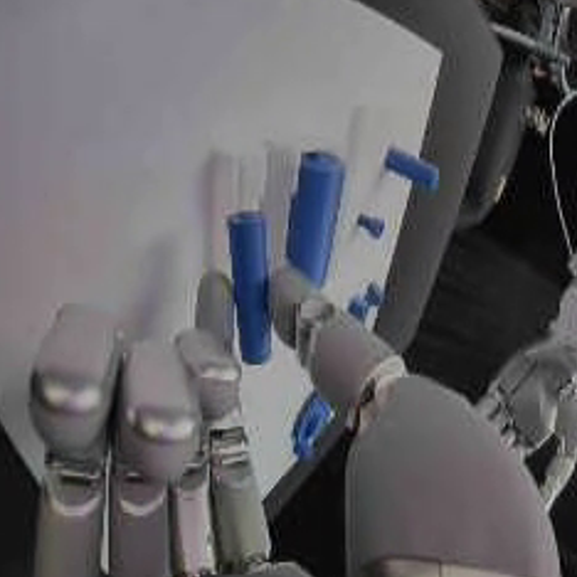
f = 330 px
**Question:** What is the direct line distance between the surface at (38, 287) and the surface at (109, 235)? Give it in m. Leave out the unit.
**Answer:** 0.033

**Question:** Estimate the distance from the camera to the surface at (11, 346). Give it in m. Leave out the unit.
**Answer:** 0.101

**Question:** Estimate how far the surface at (11, 346) lies from the surface at (181, 159) in the physical scene. Give it in m. Leave out the unit.
**Answer:** 0.094

